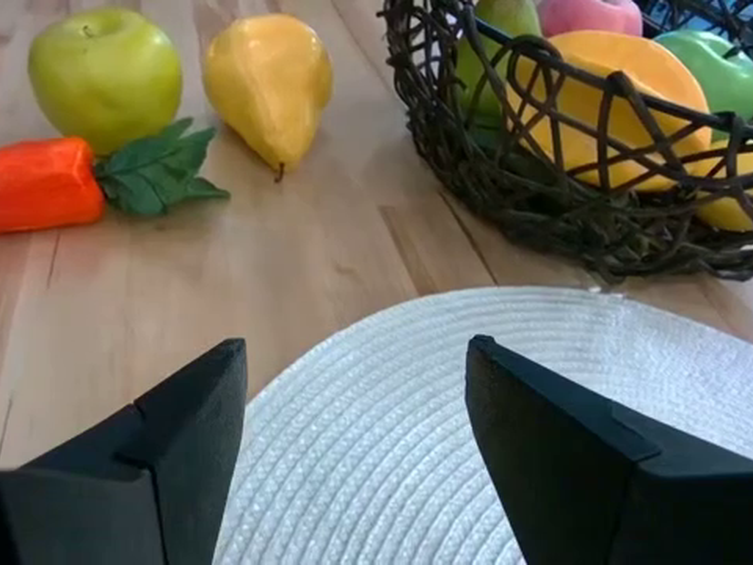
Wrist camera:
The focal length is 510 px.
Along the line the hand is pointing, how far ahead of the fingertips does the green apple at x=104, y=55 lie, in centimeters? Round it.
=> 18 cm
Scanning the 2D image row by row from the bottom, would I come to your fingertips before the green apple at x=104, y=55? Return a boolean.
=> true
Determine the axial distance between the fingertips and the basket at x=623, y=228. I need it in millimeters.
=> 150 mm
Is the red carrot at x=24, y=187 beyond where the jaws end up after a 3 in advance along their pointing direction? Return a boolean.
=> true
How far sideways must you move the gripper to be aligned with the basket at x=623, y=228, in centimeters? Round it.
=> right by 14 cm
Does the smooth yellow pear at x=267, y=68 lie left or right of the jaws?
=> left
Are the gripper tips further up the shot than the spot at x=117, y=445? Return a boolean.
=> true
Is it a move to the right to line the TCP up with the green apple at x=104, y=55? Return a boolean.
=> false
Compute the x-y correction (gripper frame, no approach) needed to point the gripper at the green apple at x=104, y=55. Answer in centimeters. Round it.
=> left by 12 cm, up by 7 cm
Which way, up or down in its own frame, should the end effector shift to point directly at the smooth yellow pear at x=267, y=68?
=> up
